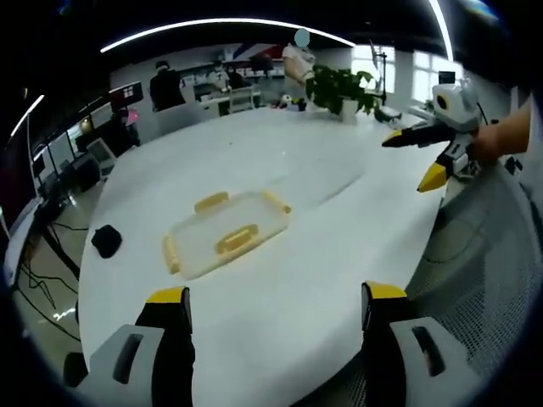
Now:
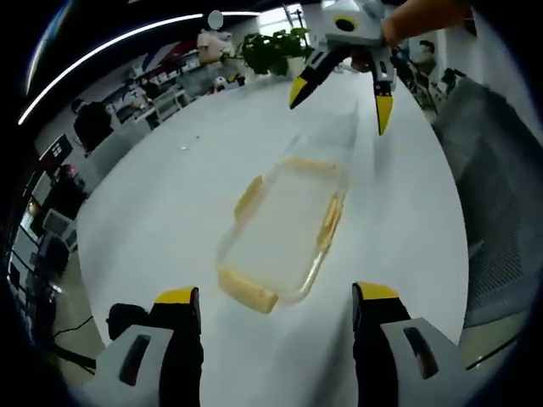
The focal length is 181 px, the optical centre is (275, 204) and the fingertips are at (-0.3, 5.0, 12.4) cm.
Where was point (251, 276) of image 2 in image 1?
[178, 250]
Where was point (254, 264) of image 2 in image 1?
[186, 244]
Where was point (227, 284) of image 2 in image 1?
[164, 245]
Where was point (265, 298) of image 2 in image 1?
[171, 262]
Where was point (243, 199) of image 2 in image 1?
[203, 202]
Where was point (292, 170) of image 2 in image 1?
[260, 199]
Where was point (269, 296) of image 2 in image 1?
[173, 262]
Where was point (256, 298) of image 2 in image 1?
[168, 260]
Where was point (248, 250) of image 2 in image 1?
[190, 234]
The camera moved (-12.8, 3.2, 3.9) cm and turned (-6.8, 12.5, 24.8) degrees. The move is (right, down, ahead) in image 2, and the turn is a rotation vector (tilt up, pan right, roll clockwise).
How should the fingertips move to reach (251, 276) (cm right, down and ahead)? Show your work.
Same point in image 1: (178, 250)
Lens distortion: too large to triangulate
Depth by eye ~ 17.2 cm
Right of the camera ~ -2.5 cm
Down from the camera ~ 7.4 cm
From the fingertips = (right, down, depth) - fingertips = (-2.5, 7.4, 17.2) - (-0.3, 5.0, 12.4) = (-2.2, 2.4, 4.8) cm
Between the fingers? no
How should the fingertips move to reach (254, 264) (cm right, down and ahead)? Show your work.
Same point in image 1: (186, 244)
Lens distortion: too large to triangulate
Depth by eye ~ 18.0 cm
Right of the camera ~ -2.3 cm
Down from the camera ~ 6.4 cm
From the fingertips = (right, down, depth) - fingertips = (-2.3, 6.4, 18.0) - (-0.3, 5.0, 12.4) = (-2.0, 1.4, 5.6) cm
Between the fingers? no
